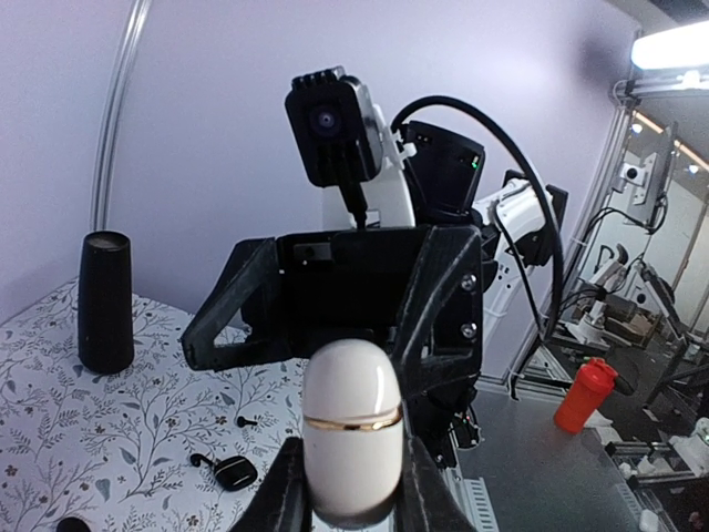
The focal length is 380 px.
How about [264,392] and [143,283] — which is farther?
[143,283]

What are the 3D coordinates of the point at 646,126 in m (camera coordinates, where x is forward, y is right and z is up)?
(0.597, 0.626, 0.284)

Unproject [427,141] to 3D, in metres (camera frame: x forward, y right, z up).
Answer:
(0.236, 0.050, 0.078)

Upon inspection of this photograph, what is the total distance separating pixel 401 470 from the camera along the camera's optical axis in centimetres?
7.3

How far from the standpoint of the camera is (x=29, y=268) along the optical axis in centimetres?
53.0

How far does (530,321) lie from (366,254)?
74.1cm

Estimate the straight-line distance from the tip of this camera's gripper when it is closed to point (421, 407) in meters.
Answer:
0.547

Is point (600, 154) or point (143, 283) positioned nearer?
point (600, 154)

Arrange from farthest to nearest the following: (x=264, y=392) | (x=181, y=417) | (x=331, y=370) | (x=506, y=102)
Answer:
(x=506, y=102)
(x=264, y=392)
(x=181, y=417)
(x=331, y=370)

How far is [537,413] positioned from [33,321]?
1.055 metres

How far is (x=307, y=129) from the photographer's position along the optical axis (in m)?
0.162

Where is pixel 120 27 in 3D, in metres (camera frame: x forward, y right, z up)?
(0.567, -0.469, 0.475)

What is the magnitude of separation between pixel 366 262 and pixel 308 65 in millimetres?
586

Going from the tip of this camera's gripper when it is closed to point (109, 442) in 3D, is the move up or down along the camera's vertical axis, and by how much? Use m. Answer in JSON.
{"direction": "down", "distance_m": 0.186}

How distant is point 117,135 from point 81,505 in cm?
69.9

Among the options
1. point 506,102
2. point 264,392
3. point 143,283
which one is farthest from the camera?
point 143,283

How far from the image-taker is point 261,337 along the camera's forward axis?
184 mm

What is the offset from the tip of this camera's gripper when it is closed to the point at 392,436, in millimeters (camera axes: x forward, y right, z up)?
(-21, 8, 16)

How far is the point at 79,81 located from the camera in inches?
20.57

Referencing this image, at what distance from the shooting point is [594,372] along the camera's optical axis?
0.672 m

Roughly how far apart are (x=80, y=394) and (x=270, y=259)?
0.478 m

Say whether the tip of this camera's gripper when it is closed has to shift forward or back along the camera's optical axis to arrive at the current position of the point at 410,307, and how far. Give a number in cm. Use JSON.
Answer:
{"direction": "forward", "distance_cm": 2.4}

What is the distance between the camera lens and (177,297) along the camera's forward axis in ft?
2.587

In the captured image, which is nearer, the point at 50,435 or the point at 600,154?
the point at 50,435

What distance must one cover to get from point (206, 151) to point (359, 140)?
2.043 feet

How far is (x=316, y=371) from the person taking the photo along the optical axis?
77 mm

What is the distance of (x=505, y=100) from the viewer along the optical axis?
638mm
